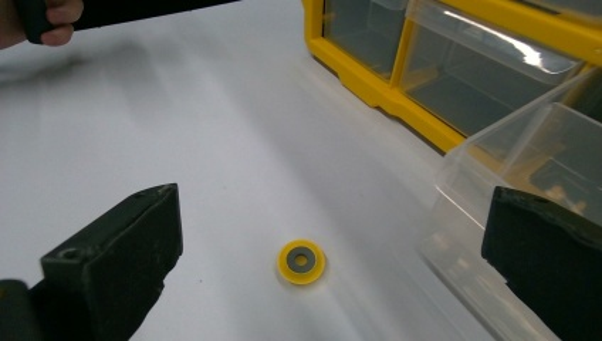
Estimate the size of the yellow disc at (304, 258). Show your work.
True size ≈ 2.9 cm
Edge pixels: (285, 278), (317, 246)
Size in the image = √((317 - 285)² + (278 - 246)²) = 45 px
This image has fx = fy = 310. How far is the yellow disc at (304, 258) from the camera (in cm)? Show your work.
Distance from the camera = focal length × true size / size in the image = 310 × 2.9 / 45 = 20.0 cm
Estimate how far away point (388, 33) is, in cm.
26.6
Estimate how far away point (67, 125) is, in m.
0.288
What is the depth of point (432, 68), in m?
0.243
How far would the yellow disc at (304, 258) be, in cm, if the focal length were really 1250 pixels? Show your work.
Distance from the camera = focal length × true size / size in the image = 1250 × 2.9 / 45 = 80.6 cm
